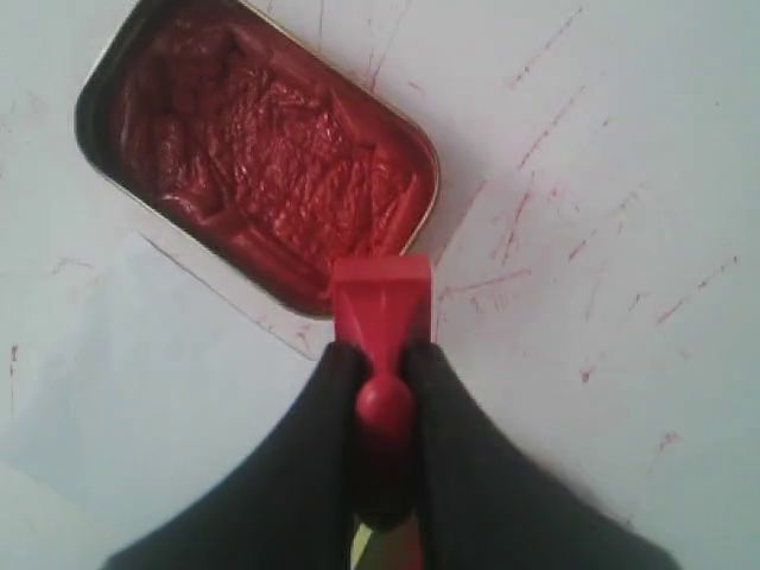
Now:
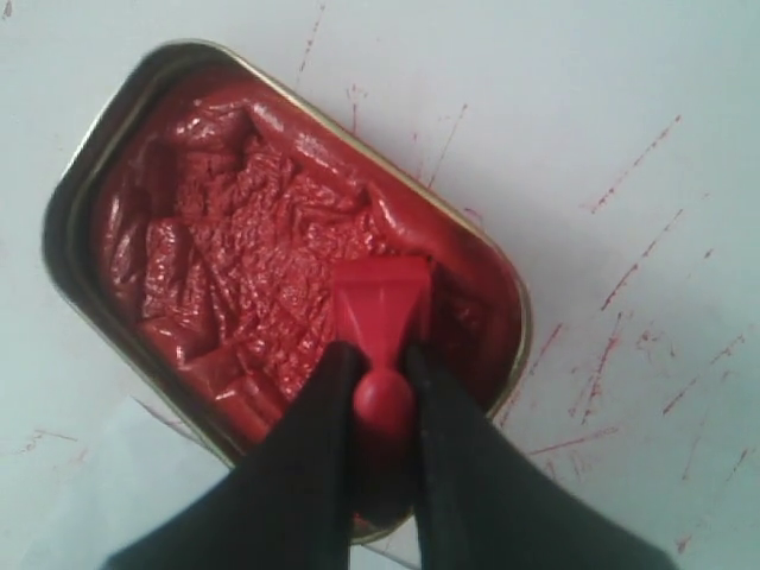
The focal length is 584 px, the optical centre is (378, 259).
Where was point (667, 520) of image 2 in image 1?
[573, 351]
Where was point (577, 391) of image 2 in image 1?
[497, 237]
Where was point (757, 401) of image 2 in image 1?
[649, 250]
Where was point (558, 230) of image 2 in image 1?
[483, 102]
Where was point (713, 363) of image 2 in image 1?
[611, 216]
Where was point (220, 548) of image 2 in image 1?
on the gripper
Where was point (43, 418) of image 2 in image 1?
[67, 249]
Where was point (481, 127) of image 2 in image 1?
[422, 17]
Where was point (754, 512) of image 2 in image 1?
[649, 347]
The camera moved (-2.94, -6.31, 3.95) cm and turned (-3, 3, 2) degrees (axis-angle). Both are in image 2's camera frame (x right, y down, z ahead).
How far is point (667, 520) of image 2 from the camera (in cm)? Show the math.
Same point in image 1: (573, 351)
Lens distortion: small
Corrected for the turn = (573, 351) rotated by (3, -3, -2) degrees = (541, 313)
Disparity in y = 313 - 520 = -207 px
Pixels from centre = 313 - 259 = 54 px
Depth = (focal length × move down - pixels from centre × move ahead) / disparity = (584 × (-6.31) - 54 × 3.95) / (-207) = (-3685.04 - 213.3) / (-207) = -3898.34 / (-207) = 18.8 cm
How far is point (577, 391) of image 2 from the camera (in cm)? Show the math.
Same point in image 1: (497, 237)
Lens distortion: small
Corrected for the turn = (497, 237) rotated by (3, -3, -2) degrees = (464, 203)
Disparity in y = 203 - 391 = -188 px
Pixels from centre = 203 - 259 = -56 px
Depth = (focal length × move down - pixels from centre × move ahead) / disparity = (584 × (-6.31) - (-56) × 3.95) / (-188) = (-3685.04 - (-221.2)) / (-188) = -3463.84 / (-188) = 18.4 cm
